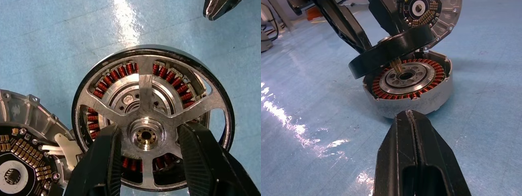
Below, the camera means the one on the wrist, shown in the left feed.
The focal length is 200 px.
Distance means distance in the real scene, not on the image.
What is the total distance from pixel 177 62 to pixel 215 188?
2.04 inches

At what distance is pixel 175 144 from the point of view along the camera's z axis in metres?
0.100

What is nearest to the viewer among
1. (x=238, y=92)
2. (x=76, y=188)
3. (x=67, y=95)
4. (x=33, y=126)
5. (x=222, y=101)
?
(x=76, y=188)

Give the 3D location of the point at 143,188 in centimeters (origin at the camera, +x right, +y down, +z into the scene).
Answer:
(0.7, 5.0, 10.9)

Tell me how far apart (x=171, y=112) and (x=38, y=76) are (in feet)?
0.445

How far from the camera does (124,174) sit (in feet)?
0.365

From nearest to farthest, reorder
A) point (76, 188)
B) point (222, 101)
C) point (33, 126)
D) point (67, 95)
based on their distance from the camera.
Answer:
1. point (76, 188)
2. point (222, 101)
3. point (33, 126)
4. point (67, 95)

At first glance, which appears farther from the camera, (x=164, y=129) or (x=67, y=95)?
(x=67, y=95)

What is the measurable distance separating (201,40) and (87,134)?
11.9 centimetres

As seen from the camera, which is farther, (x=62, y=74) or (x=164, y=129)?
(x=62, y=74)

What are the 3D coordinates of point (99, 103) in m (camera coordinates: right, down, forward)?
(-0.016, 0.003, 0.100)

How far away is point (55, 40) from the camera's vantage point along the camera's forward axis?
18.2cm

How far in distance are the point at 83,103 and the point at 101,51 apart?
0.085 metres

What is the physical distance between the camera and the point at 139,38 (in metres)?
0.172

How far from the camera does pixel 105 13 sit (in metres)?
0.177

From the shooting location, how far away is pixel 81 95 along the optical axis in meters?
0.101

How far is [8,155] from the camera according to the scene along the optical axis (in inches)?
4.06

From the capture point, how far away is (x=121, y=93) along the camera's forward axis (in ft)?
0.343

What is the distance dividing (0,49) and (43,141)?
4.97 inches

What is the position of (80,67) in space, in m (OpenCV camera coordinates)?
(-0.045, -0.028, 0.178)

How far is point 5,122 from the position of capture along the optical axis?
0.343ft

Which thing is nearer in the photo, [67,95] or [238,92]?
[238,92]
